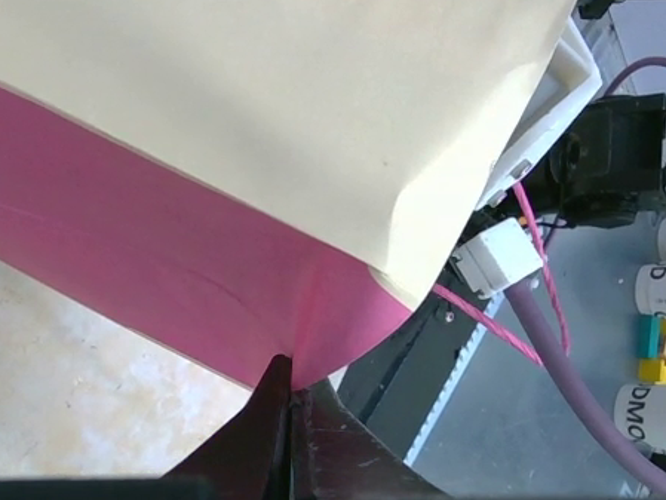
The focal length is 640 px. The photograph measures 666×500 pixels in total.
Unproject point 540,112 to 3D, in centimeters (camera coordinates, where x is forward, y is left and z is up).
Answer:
(16.5, -5.1, 3.4)

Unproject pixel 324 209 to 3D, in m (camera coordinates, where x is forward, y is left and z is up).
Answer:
(0.097, 0.002, 0.006)

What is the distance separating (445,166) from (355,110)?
17 millimetres

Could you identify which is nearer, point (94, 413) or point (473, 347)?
point (94, 413)

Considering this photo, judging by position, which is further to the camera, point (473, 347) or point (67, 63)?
point (473, 347)

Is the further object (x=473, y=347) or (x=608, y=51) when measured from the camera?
(x=608, y=51)

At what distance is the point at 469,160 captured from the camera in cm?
10.4

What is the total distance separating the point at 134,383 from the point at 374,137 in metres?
0.27

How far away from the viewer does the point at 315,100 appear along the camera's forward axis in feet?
0.33

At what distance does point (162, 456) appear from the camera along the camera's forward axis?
0.34 metres

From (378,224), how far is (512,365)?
526 mm

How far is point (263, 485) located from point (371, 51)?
0.07 m

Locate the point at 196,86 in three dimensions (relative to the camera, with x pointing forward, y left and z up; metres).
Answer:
(0.098, 0.021, 0.025)

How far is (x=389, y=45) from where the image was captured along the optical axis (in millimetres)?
104

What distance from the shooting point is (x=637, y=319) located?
78.1cm

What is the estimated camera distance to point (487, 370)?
0.56 metres

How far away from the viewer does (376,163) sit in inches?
3.90

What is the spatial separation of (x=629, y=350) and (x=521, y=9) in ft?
2.45

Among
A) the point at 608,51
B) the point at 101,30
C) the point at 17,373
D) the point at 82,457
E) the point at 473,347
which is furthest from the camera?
the point at 608,51

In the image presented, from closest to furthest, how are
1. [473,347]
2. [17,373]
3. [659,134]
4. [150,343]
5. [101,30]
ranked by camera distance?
1. [101,30]
2. [17,373]
3. [150,343]
4. [659,134]
5. [473,347]

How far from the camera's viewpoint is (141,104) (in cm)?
9.8

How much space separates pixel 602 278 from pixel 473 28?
67.5 centimetres

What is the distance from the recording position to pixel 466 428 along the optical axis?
0.54 meters
